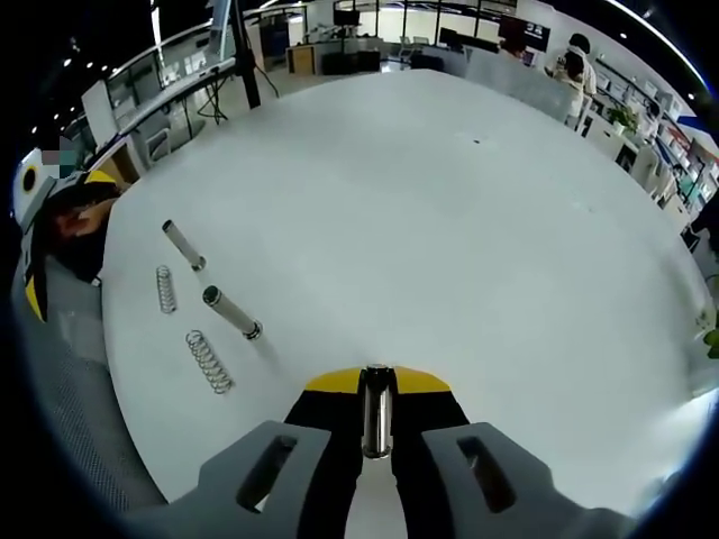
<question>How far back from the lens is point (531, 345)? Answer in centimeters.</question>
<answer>14.7</answer>
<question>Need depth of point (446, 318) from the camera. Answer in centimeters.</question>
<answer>16.3</answer>
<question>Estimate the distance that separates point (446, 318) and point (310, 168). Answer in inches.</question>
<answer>9.0</answer>
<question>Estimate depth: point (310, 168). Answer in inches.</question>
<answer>10.6</answer>
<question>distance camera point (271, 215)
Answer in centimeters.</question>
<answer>22.5</answer>
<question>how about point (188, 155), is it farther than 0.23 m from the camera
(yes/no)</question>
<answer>yes</answer>
